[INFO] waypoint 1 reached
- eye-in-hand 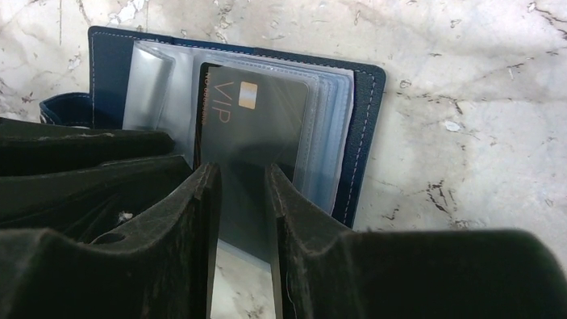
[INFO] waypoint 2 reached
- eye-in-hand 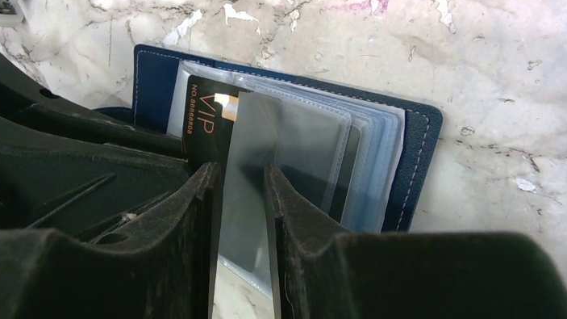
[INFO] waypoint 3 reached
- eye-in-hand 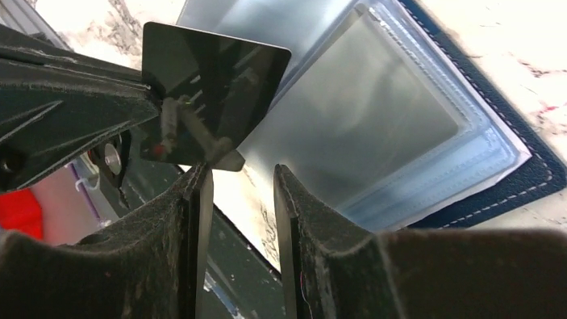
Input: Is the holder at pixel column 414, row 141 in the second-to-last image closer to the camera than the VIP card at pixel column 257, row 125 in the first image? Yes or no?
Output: Yes
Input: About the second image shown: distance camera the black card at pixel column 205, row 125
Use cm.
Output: 17.0
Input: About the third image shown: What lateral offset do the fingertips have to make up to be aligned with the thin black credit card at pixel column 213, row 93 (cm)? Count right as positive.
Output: -1.2
